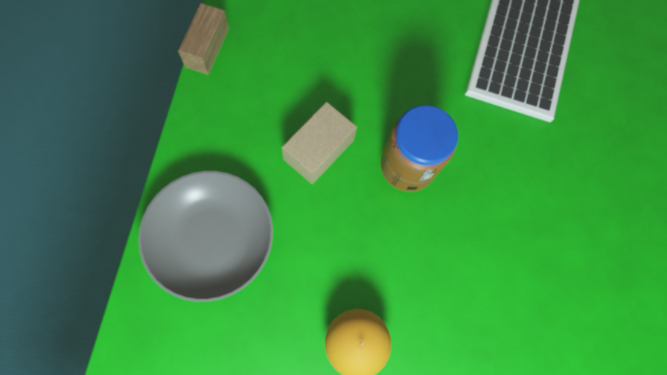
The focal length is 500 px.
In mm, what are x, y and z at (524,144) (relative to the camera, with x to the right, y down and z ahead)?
(276, -62, 719)

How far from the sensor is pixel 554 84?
729mm

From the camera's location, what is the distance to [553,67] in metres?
0.74

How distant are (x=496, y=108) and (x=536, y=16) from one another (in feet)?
0.53

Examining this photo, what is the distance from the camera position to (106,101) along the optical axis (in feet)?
5.48

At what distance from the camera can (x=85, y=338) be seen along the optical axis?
4.794ft

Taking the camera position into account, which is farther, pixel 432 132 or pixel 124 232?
pixel 124 232

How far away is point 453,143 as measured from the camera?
1.908ft

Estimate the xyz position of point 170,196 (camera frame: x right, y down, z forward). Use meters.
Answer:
(-0.212, 0.012, 0.649)

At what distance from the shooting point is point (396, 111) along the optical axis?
0.72 meters

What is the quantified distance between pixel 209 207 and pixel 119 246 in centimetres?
101.7

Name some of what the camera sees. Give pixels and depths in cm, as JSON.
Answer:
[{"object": "box", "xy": [318, 142], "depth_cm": 64.9}, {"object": "block", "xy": [204, 39], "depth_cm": 68.8}, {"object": "bowl", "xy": [205, 236], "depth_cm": 65.5}, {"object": "jar", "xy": [418, 148], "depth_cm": 57.8}]

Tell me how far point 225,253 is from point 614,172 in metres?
0.56

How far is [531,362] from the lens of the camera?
635mm

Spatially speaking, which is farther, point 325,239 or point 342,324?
point 325,239

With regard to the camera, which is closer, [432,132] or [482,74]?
[432,132]

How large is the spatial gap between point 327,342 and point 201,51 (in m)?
0.42

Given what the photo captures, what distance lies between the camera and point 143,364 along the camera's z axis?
0.61 metres
